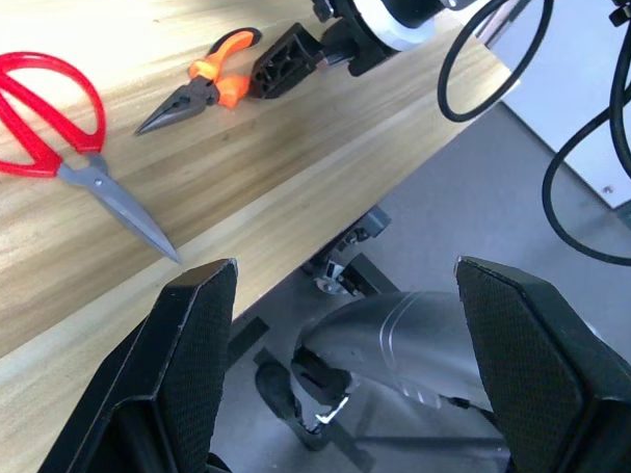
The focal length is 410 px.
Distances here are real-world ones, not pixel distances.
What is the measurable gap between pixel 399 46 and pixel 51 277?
255 millimetres

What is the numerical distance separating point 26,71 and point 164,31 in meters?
0.109

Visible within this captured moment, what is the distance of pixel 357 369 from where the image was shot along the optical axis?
1.589 ft

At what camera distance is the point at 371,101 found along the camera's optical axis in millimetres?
389

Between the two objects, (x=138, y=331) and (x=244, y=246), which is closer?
(x=138, y=331)

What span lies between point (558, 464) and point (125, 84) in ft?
1.036

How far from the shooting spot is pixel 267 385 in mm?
875

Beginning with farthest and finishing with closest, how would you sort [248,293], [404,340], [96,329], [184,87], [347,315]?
[347,315] > [404,340] > [184,87] > [248,293] > [96,329]

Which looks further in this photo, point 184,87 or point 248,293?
point 184,87

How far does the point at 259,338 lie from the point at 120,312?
793 millimetres

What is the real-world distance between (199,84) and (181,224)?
0.350 ft

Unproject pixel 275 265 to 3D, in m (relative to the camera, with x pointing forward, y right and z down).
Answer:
(0.268, -0.026, 0.019)

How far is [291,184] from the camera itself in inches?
12.07

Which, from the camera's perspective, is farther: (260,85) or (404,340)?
(404,340)

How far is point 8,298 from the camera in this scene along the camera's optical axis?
0.667 feet

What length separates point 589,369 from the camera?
6.2 cm

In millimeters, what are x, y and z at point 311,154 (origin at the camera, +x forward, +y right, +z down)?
(327, -3, -65)

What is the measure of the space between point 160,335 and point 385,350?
374 mm

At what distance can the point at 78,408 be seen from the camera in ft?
0.201

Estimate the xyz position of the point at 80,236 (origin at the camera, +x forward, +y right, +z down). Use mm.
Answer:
(230, -134, 0)

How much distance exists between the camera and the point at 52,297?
8.32 inches

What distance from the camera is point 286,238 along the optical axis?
28.2cm

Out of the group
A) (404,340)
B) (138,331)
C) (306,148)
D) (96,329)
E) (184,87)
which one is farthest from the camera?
(404,340)
